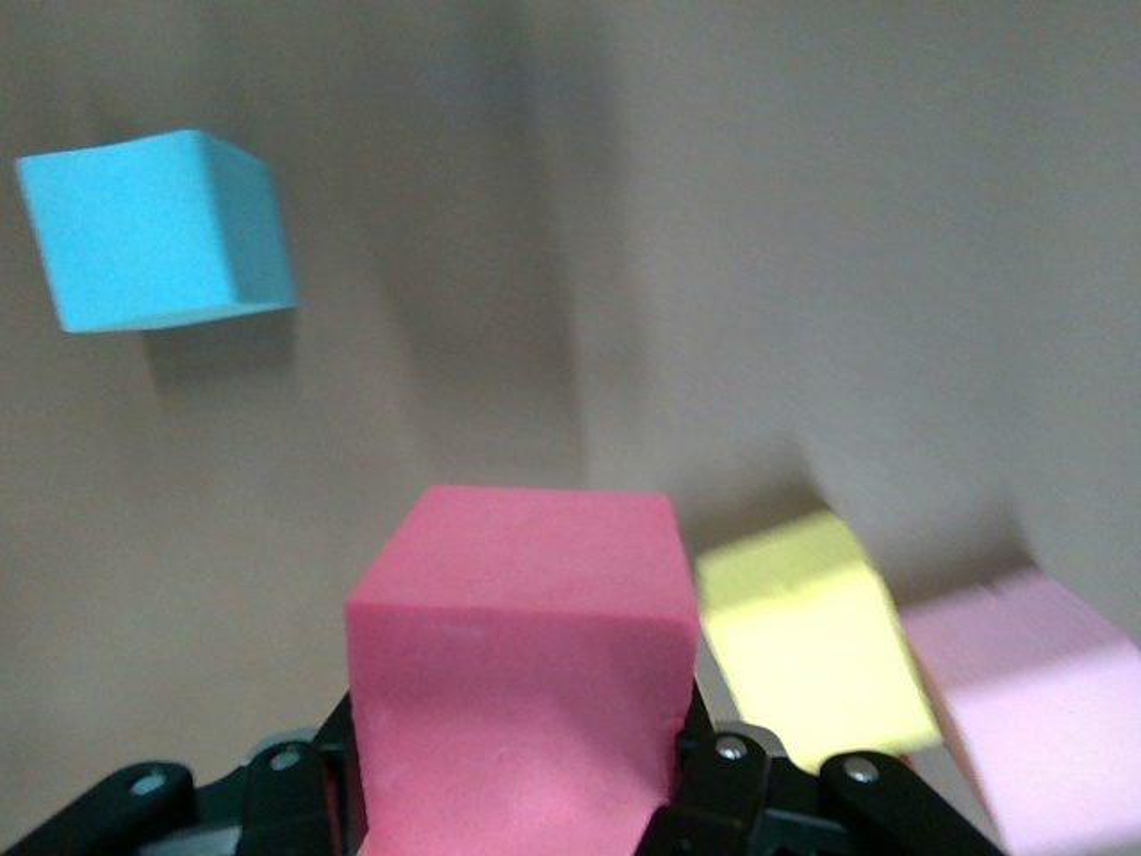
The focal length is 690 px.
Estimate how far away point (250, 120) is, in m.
0.281
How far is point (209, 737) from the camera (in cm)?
33.6
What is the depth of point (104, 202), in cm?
23.1
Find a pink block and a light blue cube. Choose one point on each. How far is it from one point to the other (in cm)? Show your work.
Pink block: pixel (521, 619), depth ≈ 11.2 cm
Light blue cube: pixel (161, 236), depth ≈ 23.1 cm
Difference across the image ≈ 16.3 cm
Depth difference = 23.1 − 11.2 = 11.9 cm
Distance = √(difference across the image² + depth difference²) = √(16.3² + 11.9²) = 20.2 cm
